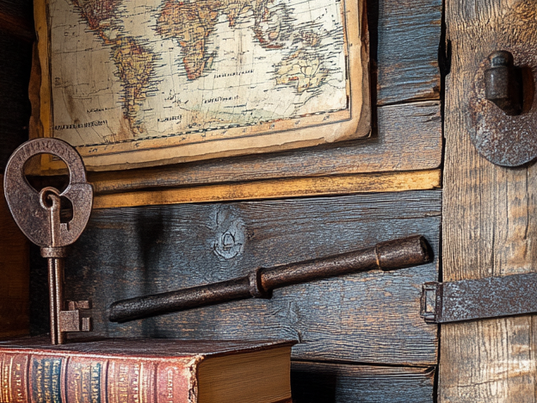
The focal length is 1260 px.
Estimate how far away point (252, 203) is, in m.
1.143
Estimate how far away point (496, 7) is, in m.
1.014
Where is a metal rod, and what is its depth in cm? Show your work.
Location: (277, 278)
Opposite edges: (108, 315), (429, 248)
Size in pixels = √((429 - 108)² + (315 - 248)²) = 328 px
Physical size ≈ 28.6 cm
Depth = focal length · physical size / size in pixels = 1260 · 28.6 / 328 = 109.9 cm
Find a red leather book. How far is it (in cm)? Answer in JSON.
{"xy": [132, 378], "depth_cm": 96.8}
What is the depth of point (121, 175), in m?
1.207
